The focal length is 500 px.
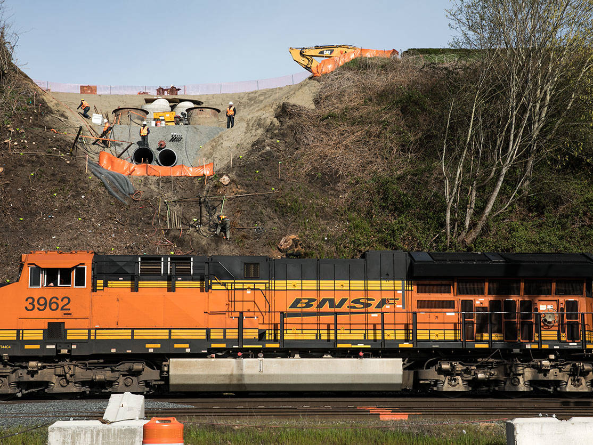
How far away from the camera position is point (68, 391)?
12.9 metres

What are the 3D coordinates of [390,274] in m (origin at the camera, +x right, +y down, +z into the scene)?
(2.60, 1.43, 13.77)

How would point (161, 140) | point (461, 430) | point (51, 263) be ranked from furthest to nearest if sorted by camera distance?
point (161, 140)
point (51, 263)
point (461, 430)

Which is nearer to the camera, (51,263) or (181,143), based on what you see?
(51,263)

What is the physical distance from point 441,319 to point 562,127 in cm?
1331

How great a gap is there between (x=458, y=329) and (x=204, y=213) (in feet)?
44.1

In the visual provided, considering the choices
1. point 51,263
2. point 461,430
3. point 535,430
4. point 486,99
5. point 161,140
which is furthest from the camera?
point 161,140

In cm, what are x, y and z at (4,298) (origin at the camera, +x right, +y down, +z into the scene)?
(-741, 193, 1259)

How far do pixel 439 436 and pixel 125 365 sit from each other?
26.2 ft

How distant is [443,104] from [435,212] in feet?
22.6

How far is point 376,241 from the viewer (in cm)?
2222

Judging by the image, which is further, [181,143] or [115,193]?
[181,143]

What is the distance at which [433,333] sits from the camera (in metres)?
13.4

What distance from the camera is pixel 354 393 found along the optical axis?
46.2 ft

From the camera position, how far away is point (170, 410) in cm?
1151

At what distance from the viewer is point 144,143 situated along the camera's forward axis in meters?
28.8

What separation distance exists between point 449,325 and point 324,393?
3.98 m

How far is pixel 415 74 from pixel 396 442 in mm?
25451

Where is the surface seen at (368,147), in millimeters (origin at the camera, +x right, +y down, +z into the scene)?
(3792, -3935, 26288)

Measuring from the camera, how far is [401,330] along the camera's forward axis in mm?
13423

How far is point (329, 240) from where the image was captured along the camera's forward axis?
2224 cm

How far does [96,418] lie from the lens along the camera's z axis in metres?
10.5
